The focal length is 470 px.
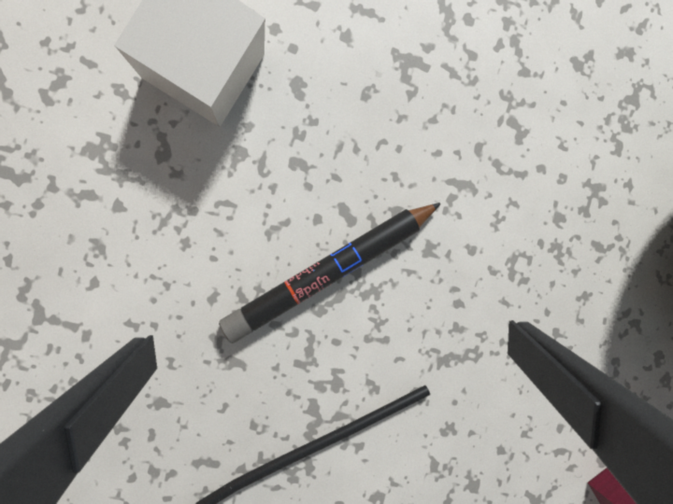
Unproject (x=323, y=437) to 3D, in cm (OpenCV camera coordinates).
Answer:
(-0.7, 9.8, 24.6)

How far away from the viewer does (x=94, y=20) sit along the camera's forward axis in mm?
219

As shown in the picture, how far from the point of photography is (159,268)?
0.231m

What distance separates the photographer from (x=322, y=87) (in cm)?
23.7

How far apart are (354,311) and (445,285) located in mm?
52

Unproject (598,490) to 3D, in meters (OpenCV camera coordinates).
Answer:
(0.151, 0.137, 0.269)

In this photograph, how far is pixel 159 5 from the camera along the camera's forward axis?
183mm

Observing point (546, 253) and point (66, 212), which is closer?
point (66, 212)

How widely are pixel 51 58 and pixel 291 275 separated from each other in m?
0.151

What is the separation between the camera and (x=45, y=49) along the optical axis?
0.216 metres

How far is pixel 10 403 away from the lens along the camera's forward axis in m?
0.224

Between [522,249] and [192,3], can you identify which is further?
[522,249]

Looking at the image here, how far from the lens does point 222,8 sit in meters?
0.187

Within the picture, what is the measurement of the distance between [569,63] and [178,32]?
0.205 metres

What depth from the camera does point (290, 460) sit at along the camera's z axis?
24.2 cm

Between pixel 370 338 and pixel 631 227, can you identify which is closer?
pixel 370 338

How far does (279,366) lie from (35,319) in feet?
0.390
